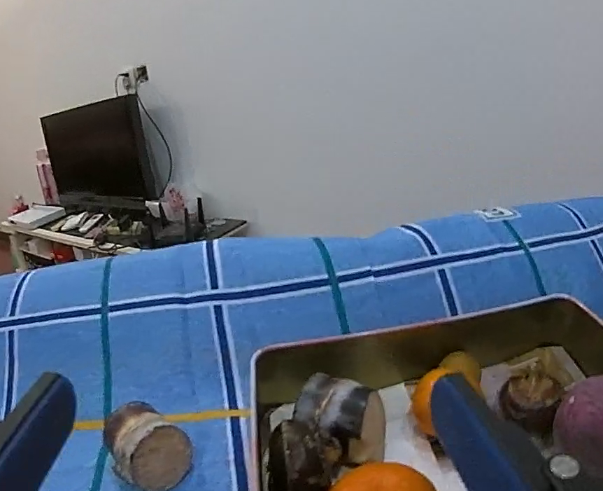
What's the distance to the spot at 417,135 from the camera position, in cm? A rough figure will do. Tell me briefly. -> Depth: 118 cm.
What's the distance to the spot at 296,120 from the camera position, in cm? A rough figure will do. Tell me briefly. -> Depth: 135 cm.
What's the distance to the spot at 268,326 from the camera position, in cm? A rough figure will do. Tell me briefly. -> Depth: 27 cm.
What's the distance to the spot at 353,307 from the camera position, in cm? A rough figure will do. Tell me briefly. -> Depth: 27 cm.
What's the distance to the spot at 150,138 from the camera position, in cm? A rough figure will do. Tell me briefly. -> Depth: 169 cm.
